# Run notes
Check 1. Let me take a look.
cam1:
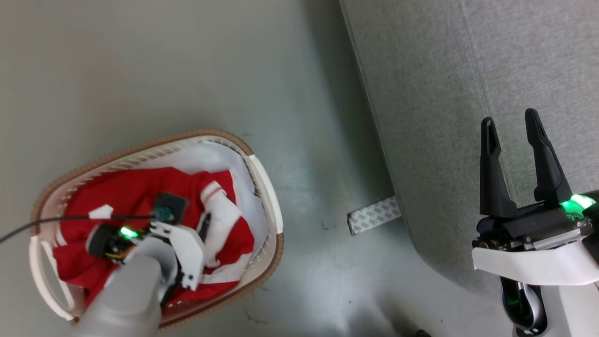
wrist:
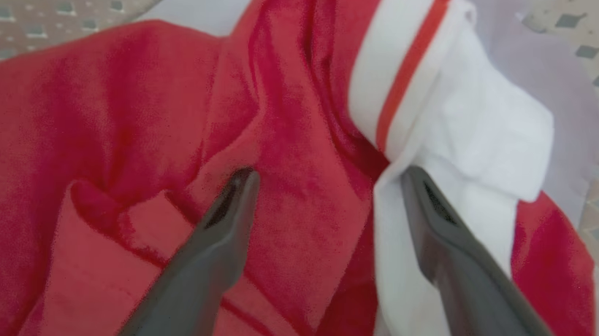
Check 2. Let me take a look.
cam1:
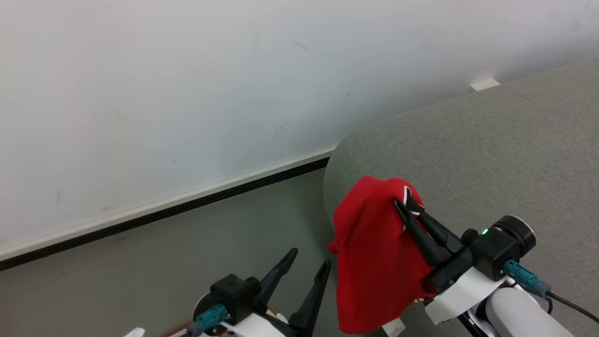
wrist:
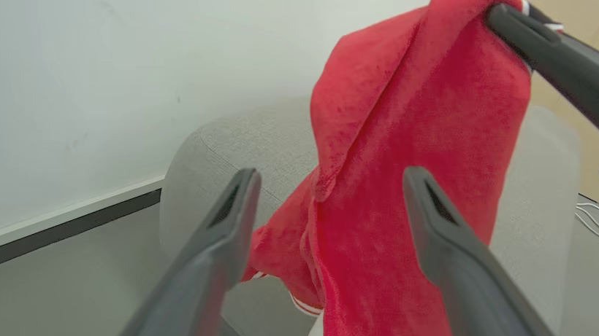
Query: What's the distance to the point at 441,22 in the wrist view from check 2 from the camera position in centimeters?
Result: 15.3 centimeters.
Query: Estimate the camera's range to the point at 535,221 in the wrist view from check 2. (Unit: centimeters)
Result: 48.2 centimeters.
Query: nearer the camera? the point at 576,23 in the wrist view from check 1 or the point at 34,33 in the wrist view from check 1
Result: The point at 576,23 in the wrist view from check 1.
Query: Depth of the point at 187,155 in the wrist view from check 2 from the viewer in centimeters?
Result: 53.9 centimeters.
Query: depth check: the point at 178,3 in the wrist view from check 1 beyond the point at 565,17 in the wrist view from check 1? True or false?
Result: True.
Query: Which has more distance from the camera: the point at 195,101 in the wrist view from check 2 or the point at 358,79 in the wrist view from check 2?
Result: The point at 195,101 in the wrist view from check 2.
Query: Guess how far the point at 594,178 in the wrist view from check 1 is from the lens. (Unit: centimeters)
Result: 13.2 centimeters.
